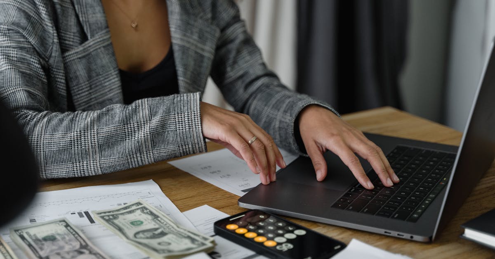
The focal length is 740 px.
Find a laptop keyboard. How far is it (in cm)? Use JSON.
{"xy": [408, 190], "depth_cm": 92.7}
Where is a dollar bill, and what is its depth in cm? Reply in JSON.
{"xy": [152, 231], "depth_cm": 82.1}
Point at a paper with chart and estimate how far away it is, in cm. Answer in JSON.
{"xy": [225, 170], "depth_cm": 105.4}
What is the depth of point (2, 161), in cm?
63.5
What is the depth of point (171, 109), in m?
1.002
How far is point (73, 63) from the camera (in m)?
1.101
